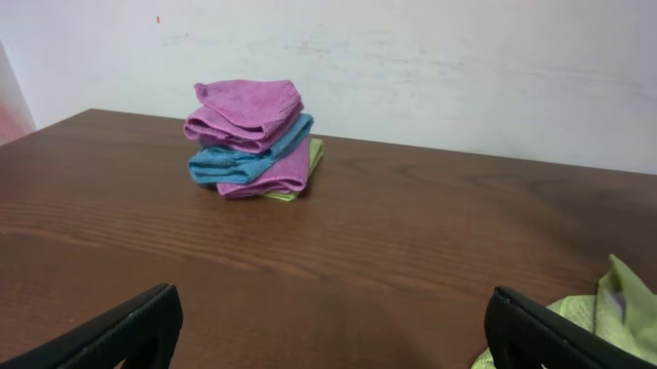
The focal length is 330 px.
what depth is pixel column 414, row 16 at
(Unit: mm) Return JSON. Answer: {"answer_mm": 546}
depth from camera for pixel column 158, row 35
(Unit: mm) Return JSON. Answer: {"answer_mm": 623}
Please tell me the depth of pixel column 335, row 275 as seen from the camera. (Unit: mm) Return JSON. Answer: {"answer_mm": 332}
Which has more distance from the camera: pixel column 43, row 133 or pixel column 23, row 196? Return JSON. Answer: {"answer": "pixel column 43, row 133"}
